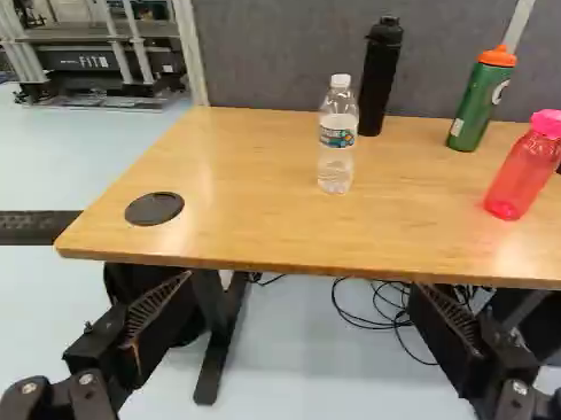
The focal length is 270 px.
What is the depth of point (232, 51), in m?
0.764
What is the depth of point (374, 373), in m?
0.908
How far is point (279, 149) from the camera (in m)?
0.657
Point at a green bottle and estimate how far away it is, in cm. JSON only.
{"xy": [488, 83], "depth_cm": 55.9}
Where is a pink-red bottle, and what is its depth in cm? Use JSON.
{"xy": [534, 158], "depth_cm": 39.9}
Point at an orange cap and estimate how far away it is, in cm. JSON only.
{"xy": [498, 55], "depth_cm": 53.3}
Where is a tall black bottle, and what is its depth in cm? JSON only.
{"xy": [386, 35], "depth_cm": 56.0}
